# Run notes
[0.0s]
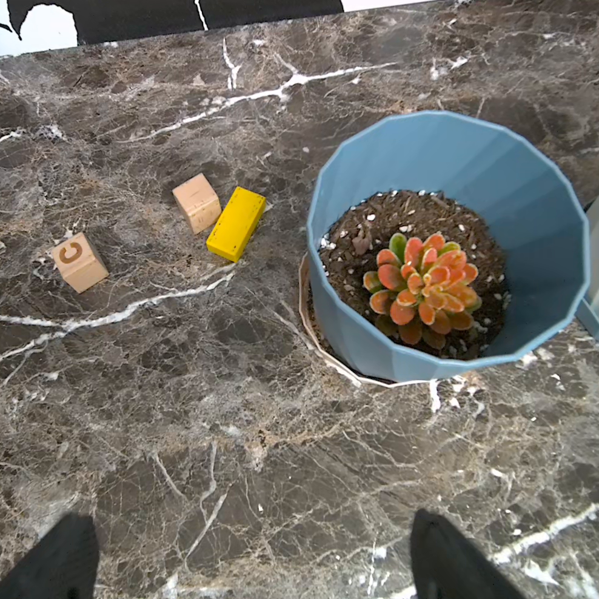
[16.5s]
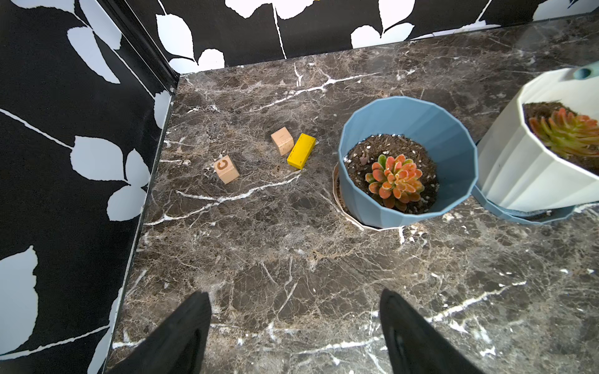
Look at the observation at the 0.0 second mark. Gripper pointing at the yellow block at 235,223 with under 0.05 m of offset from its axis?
Yes
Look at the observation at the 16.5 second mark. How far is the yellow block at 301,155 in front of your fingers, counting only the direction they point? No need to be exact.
Close to 0.28 m.
